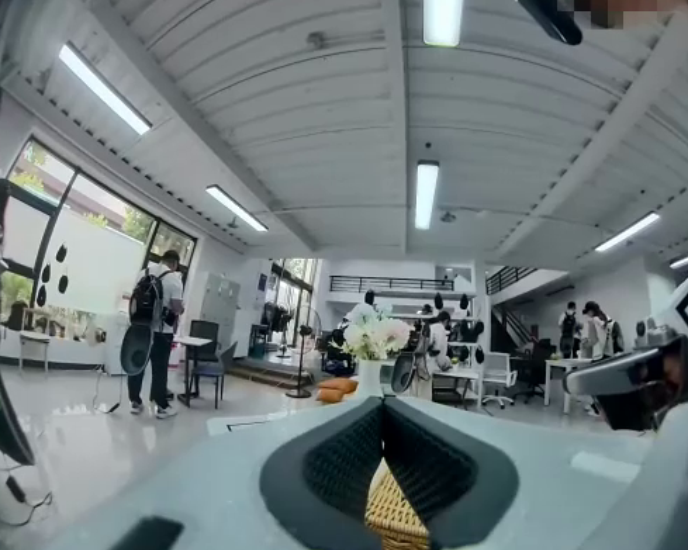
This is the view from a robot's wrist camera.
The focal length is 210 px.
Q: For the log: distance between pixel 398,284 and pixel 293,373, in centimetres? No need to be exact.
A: 310
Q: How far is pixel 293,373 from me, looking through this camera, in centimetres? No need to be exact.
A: 371
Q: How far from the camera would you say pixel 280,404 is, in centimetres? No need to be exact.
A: 260
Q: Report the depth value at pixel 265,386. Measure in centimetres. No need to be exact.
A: 338
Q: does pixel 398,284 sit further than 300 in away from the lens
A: no
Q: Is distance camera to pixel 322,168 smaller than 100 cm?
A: no
